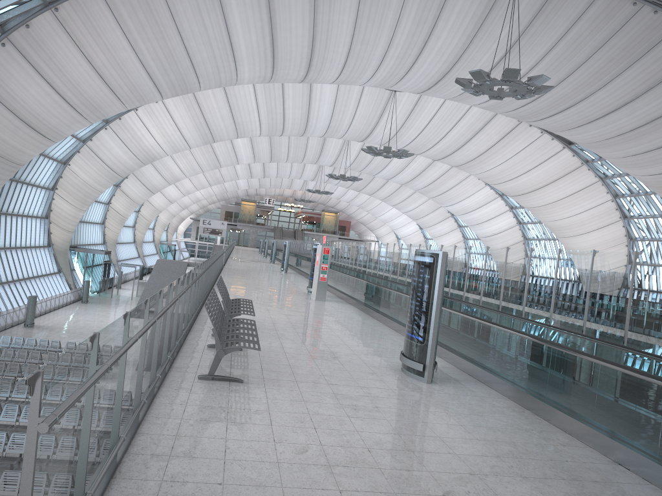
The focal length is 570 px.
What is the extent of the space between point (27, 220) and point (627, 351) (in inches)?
1675

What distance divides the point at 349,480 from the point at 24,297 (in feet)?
129

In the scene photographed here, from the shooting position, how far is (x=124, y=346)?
3.90 metres

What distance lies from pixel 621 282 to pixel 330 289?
1538 centimetres

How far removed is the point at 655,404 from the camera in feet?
17.4

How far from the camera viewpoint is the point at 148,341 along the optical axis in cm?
573

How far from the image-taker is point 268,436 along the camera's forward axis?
5.09 m

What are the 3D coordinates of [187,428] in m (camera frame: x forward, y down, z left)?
(5.05, 1.59, 1.27)

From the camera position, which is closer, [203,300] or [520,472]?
[520,472]

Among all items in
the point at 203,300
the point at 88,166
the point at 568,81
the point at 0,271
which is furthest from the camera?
the point at 88,166

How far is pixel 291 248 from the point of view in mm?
59669

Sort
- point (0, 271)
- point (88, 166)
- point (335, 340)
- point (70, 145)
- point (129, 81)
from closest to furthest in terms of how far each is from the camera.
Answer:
point (335, 340)
point (129, 81)
point (0, 271)
point (70, 145)
point (88, 166)

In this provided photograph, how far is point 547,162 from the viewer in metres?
48.1

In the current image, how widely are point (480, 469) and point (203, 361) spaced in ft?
13.7

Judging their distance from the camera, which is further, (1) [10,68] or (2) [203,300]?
(1) [10,68]

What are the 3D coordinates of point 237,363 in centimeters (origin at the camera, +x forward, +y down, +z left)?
(792, 159, 129)

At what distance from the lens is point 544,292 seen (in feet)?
33.6

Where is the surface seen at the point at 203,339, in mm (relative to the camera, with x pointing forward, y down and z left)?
(9406, 1501, 2084)

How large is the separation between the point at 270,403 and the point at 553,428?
3217 millimetres

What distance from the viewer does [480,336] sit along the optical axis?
9.11 metres

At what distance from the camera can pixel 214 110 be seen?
145 ft

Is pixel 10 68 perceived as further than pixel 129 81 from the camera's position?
No

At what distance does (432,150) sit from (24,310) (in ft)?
113
